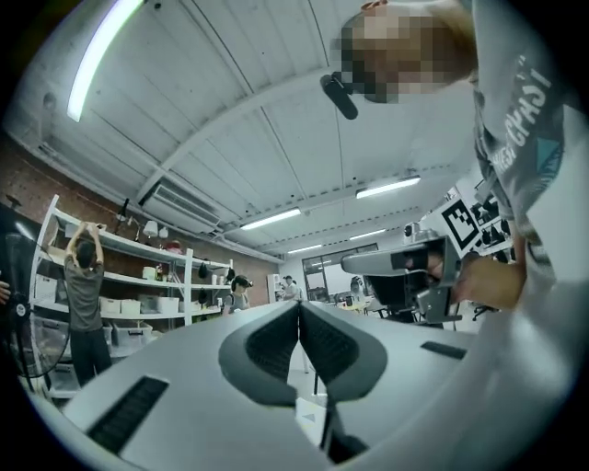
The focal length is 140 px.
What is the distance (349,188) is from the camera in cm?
247.5

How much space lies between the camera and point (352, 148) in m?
1.674

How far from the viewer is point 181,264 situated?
6.904ft

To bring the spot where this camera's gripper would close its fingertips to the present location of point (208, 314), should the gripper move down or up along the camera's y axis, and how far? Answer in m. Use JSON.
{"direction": "down", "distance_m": 1.316}

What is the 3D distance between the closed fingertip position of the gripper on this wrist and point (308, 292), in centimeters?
554.9

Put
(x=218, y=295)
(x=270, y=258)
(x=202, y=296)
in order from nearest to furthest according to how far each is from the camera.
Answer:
(x=202, y=296), (x=218, y=295), (x=270, y=258)

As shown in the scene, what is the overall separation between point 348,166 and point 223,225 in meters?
2.945

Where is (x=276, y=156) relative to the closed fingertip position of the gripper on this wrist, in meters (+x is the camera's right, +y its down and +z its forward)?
(-0.274, -1.091, 1.576)

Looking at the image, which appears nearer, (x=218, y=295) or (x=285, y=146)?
(x=285, y=146)

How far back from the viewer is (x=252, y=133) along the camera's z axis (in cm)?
132.0

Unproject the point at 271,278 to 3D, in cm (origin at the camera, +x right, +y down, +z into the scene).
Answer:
(-92.4, 163.6, 501.0)

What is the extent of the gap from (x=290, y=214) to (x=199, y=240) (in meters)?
2.159

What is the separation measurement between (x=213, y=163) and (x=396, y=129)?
8.214 ft

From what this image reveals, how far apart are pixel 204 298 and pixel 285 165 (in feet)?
7.894

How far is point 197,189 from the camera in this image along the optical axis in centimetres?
188.1

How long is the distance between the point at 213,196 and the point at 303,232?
2.717 meters

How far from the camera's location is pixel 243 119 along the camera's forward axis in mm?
1139

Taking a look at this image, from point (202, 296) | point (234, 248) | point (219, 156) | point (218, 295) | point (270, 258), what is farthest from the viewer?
point (270, 258)

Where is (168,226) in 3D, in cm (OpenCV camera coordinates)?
(-235.9, -14.8, 202.1)

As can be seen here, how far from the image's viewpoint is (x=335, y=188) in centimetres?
248.3

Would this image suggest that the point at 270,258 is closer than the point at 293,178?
No

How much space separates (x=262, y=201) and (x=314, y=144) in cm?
138.8

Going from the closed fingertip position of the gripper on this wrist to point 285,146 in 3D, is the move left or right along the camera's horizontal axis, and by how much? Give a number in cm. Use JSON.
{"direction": "left", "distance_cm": 14.4}

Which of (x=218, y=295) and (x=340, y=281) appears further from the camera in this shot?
(x=340, y=281)

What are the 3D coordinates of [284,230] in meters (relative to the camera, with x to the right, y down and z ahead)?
(-0.333, -0.123, 3.889)

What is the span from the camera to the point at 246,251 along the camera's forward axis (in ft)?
12.843

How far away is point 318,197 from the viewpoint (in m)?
2.605
